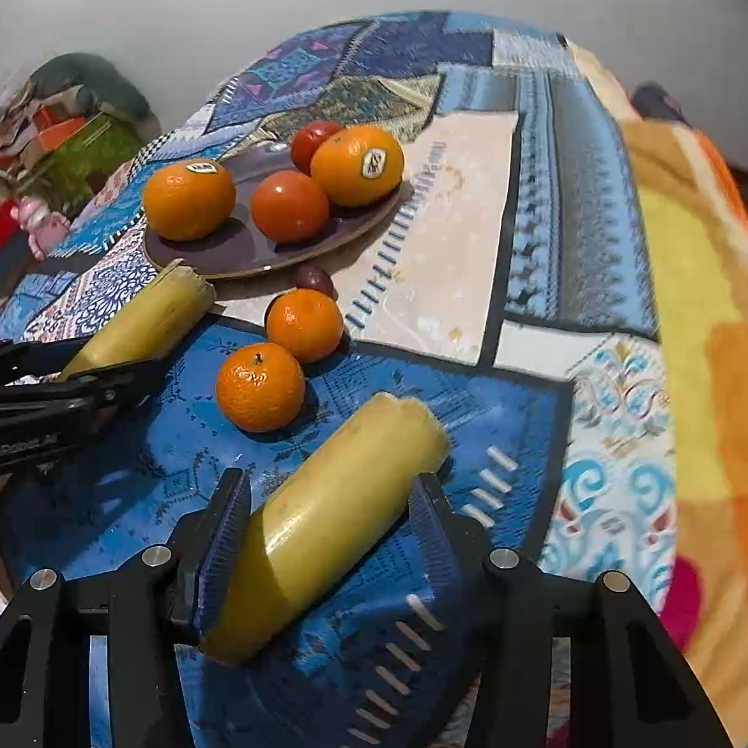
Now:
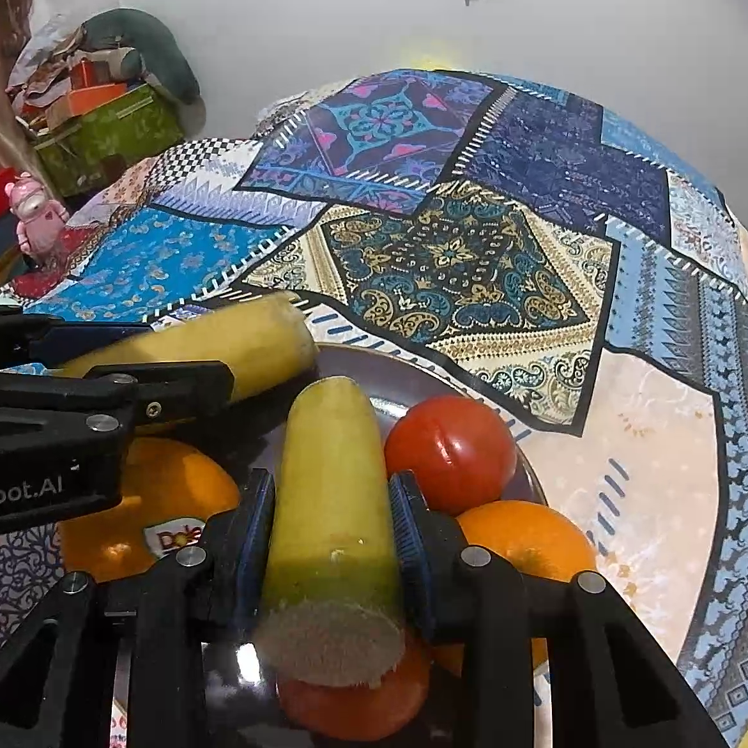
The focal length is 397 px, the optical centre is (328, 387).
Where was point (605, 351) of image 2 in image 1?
[435, 117]
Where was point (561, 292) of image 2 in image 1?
[405, 104]
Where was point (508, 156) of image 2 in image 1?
[370, 58]
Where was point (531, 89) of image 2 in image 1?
[393, 18]
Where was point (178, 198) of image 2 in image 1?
[165, 153]
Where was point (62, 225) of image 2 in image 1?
[66, 230]
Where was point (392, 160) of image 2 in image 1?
[298, 85]
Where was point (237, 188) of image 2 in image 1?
[205, 133]
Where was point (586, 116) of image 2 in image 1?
[435, 21]
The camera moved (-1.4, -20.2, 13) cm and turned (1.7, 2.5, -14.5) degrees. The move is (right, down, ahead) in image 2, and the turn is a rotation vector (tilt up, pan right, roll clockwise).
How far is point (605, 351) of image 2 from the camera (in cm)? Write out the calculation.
Same point in image 1: (435, 117)
Lens distortion: too large to triangulate
Depth ≈ 19.5 cm
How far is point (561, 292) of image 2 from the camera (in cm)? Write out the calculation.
Same point in image 1: (405, 104)
Lens distortion: too large to triangulate
Depth ≈ 22.3 cm
